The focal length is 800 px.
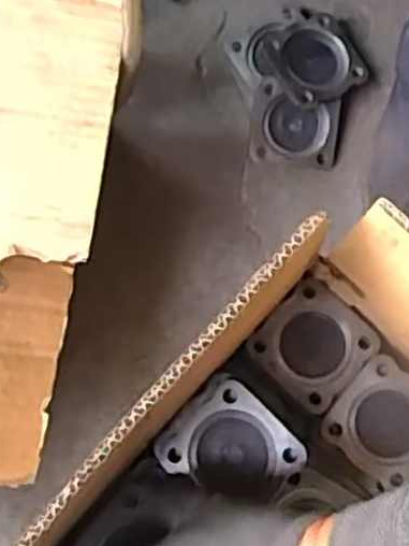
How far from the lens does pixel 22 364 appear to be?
0.509m

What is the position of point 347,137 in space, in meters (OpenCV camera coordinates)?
(0.114, -0.109, 0.634)

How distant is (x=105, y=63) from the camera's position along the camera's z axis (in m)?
0.487

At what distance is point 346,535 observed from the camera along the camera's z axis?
34.4cm

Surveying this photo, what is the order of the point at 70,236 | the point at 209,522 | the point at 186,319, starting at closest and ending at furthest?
the point at 209,522
the point at 70,236
the point at 186,319

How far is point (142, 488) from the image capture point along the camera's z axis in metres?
0.487

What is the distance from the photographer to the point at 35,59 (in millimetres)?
486

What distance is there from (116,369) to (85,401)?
1.33 inches

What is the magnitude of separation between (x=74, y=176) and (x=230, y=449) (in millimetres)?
189

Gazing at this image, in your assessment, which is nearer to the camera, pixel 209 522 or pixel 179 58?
pixel 209 522

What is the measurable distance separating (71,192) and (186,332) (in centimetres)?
18.6

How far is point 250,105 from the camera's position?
2.075ft

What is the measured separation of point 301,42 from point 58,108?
0.738 feet

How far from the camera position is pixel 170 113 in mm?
652

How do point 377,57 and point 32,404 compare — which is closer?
point 32,404

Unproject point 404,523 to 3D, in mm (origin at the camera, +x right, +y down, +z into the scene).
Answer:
(78, 98, 319)

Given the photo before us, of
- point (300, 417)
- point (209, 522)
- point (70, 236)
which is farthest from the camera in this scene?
point (300, 417)

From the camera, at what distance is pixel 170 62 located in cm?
64.9

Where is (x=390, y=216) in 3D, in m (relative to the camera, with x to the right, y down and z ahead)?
(0.088, -0.027, 0.376)

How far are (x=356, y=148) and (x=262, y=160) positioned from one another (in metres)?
0.076

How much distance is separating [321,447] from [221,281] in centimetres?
16.0

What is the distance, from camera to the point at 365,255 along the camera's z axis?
425mm

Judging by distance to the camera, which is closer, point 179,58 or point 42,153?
point 42,153
